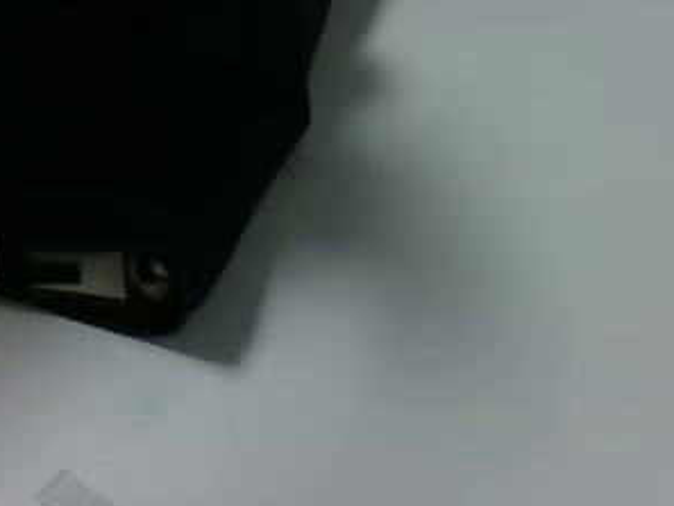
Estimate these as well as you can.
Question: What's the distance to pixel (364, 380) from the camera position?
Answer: Roughly 0.433 m from the viewpoint.

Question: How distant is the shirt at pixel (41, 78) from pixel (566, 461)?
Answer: Just about 0.209 m.

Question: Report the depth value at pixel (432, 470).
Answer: Around 0.416 m.

